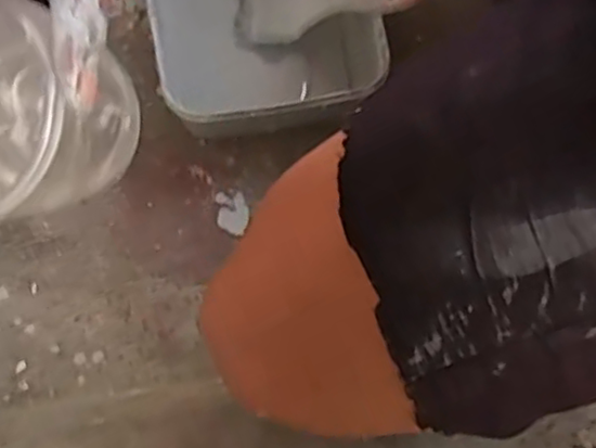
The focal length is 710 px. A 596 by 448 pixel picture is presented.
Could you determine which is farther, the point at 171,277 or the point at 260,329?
the point at 171,277

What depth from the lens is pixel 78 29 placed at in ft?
0.847

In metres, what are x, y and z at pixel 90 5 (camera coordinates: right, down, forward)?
(-0.077, -0.081, 0.260)

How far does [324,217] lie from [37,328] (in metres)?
0.347

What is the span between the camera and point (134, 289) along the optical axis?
24.66 inches

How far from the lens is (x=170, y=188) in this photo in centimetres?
63.8

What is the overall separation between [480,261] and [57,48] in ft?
0.697

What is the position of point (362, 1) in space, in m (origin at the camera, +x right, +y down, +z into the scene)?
(0.053, -0.184, 0.580)

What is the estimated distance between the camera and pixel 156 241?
0.633m

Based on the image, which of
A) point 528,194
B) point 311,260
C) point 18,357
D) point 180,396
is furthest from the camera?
point 18,357

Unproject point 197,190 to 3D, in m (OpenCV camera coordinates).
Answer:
(-0.091, -0.031, 0.640)

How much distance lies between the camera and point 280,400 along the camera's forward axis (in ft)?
1.313

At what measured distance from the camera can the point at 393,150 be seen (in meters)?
0.377

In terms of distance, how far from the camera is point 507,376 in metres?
0.362

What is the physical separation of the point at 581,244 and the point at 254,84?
45.3 cm

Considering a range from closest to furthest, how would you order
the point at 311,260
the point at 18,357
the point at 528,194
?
the point at 528,194 < the point at 311,260 < the point at 18,357

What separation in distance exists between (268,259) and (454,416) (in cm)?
13.4

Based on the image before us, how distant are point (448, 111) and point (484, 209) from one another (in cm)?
6.1

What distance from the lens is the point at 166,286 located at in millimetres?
627

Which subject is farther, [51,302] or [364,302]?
[51,302]

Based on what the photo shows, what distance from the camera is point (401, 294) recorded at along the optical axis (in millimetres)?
354

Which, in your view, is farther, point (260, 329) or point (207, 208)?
point (207, 208)

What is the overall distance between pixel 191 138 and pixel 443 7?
272mm
